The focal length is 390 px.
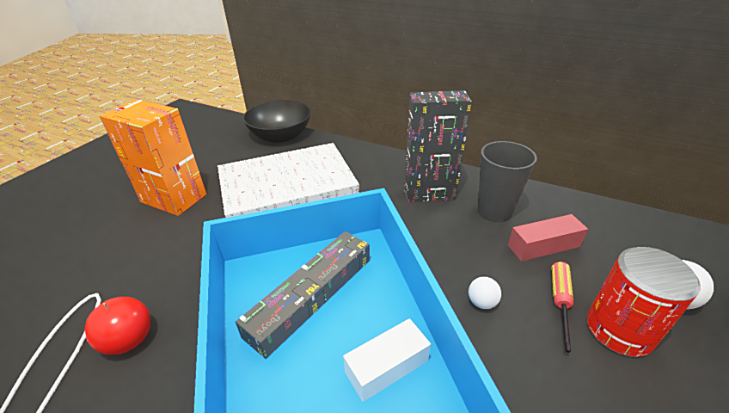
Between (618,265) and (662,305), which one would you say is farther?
(618,265)

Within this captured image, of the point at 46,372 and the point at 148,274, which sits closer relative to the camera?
the point at 46,372

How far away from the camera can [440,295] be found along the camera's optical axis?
1.411 ft

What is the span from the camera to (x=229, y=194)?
673mm

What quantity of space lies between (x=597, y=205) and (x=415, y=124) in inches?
13.81

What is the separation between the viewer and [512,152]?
2.039ft

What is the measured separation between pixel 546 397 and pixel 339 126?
3.019 feet

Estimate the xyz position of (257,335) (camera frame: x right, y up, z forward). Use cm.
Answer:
(-12.0, -14.5, 43.7)

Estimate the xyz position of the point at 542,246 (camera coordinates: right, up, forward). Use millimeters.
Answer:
(256, -57, 562)

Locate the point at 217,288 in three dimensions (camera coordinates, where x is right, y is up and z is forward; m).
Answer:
(-0.187, -0.105, 0.499)

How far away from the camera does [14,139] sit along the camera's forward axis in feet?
7.10

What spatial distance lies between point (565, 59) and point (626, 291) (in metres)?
0.58

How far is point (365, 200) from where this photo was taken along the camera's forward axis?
58.2 centimetres

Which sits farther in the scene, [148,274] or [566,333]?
[148,274]

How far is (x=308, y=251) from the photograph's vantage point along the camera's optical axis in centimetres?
58.8

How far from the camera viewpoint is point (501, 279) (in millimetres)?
543

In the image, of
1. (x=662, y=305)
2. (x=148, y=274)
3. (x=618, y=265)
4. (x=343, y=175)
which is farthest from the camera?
(x=343, y=175)

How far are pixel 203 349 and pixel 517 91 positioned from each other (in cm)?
81.9

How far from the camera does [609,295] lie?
0.43 meters

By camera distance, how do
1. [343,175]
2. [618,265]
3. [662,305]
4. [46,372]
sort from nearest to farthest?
[662,305] < [618,265] < [46,372] < [343,175]

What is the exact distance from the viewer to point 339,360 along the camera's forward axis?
450 millimetres

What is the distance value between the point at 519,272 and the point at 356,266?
0.23m

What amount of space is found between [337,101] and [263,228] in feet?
2.17
